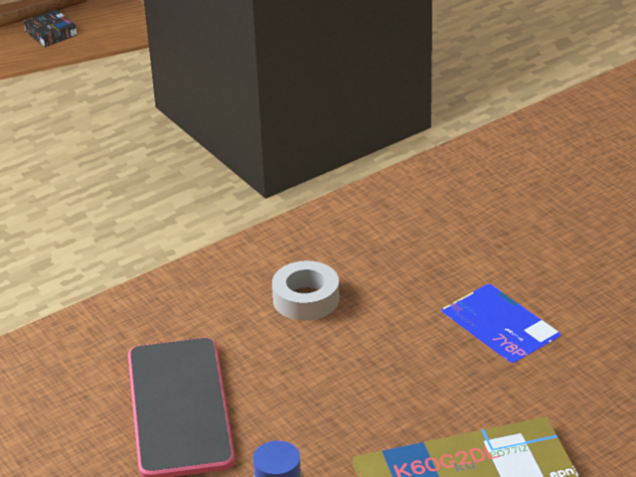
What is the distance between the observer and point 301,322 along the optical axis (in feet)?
4.428

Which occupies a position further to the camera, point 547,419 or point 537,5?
point 537,5

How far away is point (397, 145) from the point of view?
2995 mm

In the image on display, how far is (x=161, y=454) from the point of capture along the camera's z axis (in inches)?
48.07

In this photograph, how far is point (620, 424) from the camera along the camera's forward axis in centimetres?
124.2

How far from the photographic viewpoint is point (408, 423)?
1250 mm

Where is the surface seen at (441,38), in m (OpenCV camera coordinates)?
(0.245, -0.397, 3.295)

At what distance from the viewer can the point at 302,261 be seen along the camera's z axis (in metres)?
1.383

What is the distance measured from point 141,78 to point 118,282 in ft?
2.088

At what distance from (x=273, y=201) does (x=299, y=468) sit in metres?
1.828

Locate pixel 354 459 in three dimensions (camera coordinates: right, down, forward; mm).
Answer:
(26, 161, 1210)

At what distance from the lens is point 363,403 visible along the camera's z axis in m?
1.270

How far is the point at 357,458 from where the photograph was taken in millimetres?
1210

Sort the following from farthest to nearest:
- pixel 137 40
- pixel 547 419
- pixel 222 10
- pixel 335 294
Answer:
1. pixel 137 40
2. pixel 222 10
3. pixel 335 294
4. pixel 547 419

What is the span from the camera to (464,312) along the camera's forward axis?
4.434 ft

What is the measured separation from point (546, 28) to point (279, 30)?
80.4cm

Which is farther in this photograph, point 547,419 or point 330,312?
point 330,312

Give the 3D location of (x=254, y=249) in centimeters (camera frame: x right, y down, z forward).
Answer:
(-5.4, 1.0, 142.9)

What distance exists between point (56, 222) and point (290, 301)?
5.122 ft

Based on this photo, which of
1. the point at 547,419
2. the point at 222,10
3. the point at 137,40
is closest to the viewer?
the point at 547,419

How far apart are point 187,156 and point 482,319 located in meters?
1.700

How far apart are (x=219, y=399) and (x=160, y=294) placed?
0.151m

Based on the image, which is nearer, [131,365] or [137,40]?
[131,365]
